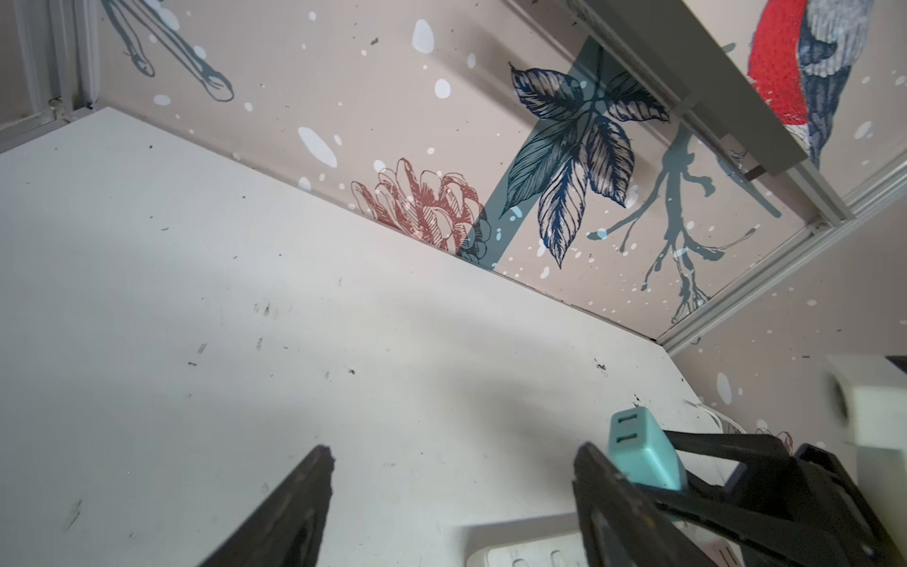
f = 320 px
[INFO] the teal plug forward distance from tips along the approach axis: 2 inches
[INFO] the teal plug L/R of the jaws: Right
